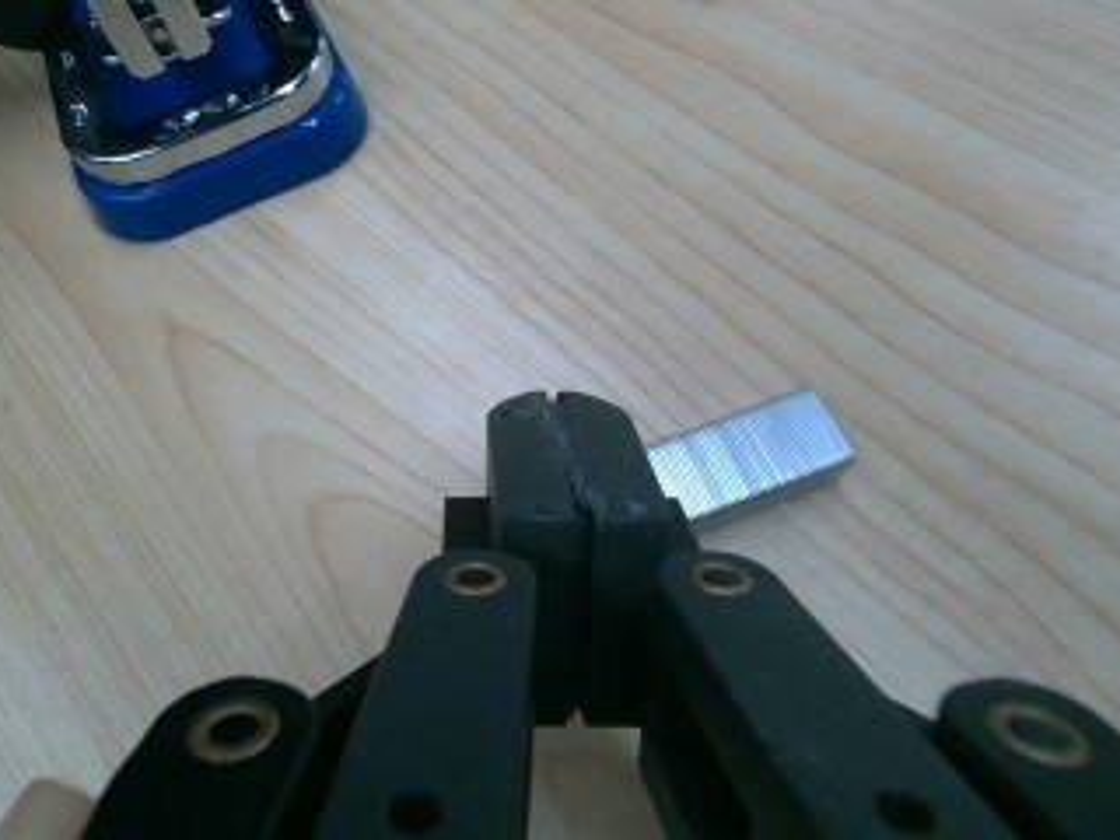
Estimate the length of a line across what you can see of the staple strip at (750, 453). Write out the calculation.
Real size ≈ 1.2 cm
Edge pixels: (736, 416), (766, 494)
Size in the image = √((766 - 736)² + (494 - 416)²) = 84 px
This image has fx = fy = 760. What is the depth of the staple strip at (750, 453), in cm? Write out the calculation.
Distance from the camera = focal length × real size / size in the image = 760 × 1.2 / 84 = 10.9 cm
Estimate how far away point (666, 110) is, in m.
0.15
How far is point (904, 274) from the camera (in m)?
0.12
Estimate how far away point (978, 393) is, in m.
0.11
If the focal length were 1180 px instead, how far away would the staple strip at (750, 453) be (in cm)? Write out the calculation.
Distance from the camera = focal length × real size / size in the image = 1180 × 1.2 / 84 = 16.9 cm
